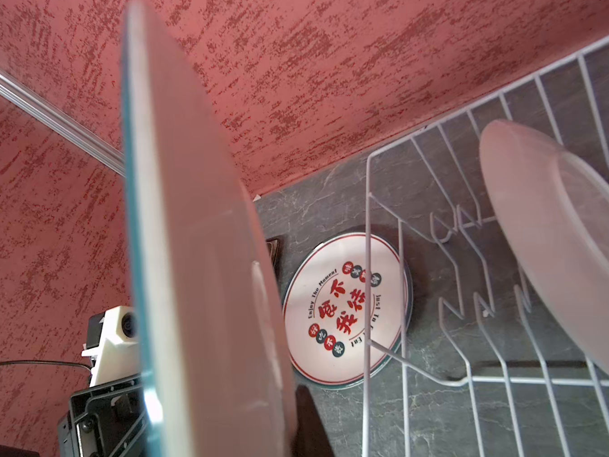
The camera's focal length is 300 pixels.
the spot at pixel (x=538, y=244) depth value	6.8 inches
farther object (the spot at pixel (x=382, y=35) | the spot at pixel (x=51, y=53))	the spot at pixel (x=51, y=53)
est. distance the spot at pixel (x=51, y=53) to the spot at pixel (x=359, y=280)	26.0 inches
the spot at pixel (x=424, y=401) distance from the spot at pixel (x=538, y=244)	7.9 inches
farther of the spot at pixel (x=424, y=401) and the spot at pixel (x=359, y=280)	the spot at pixel (x=359, y=280)
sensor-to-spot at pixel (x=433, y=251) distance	15.2 inches
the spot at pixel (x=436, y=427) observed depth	11.5 inches
